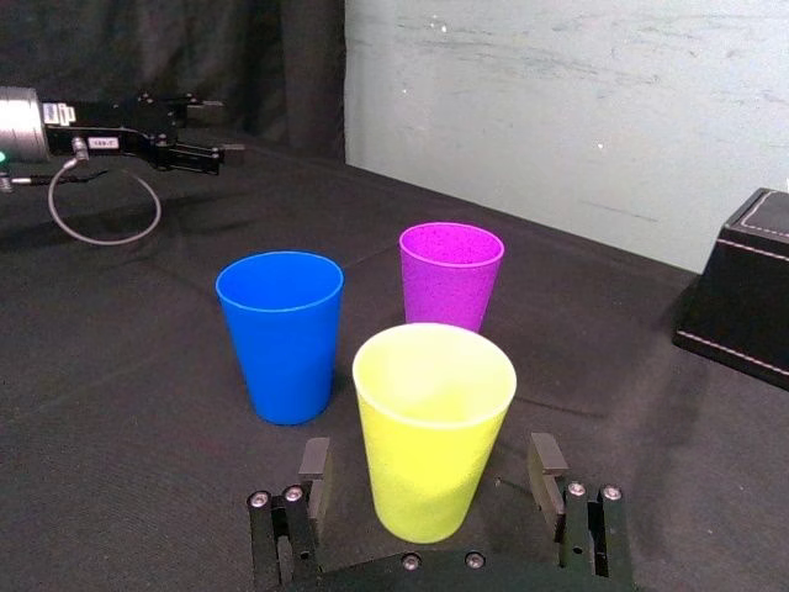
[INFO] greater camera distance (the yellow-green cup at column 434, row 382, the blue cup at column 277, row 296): the blue cup
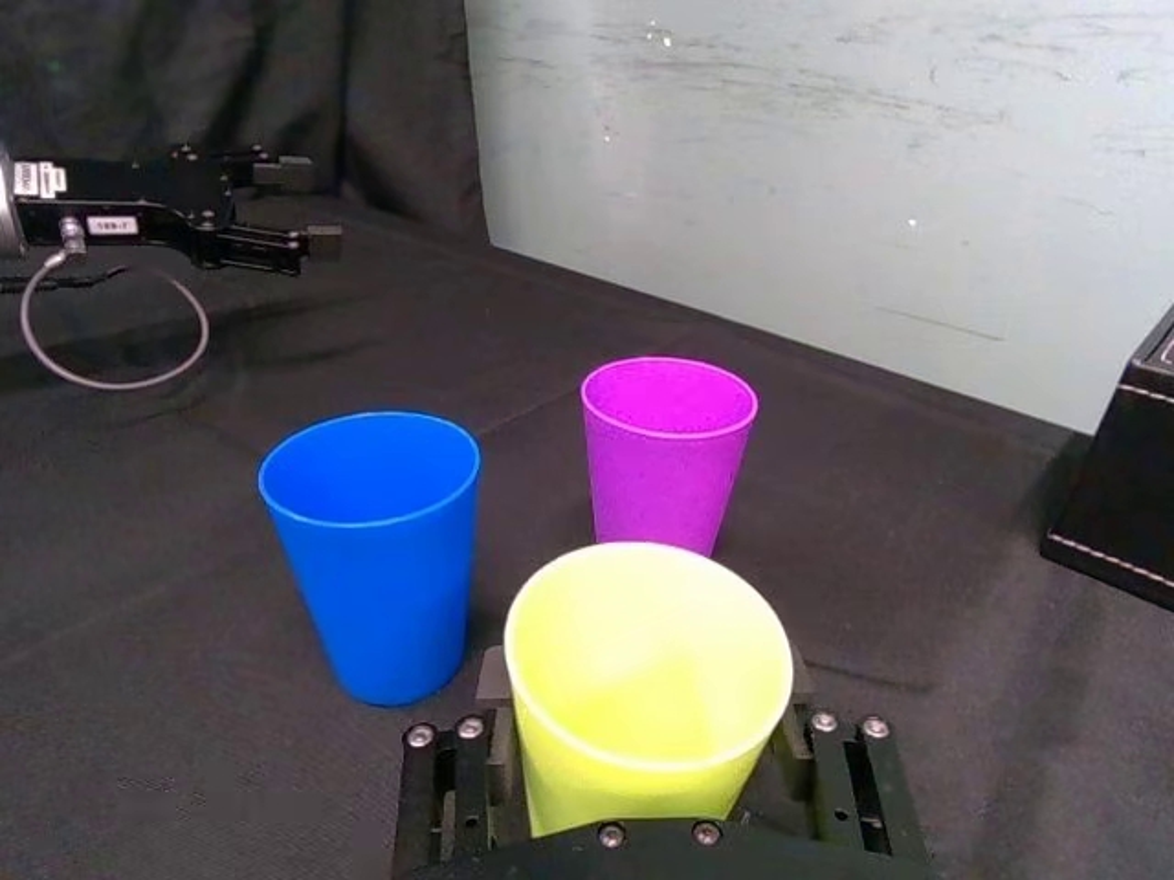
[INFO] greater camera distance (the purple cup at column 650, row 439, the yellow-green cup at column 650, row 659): the purple cup
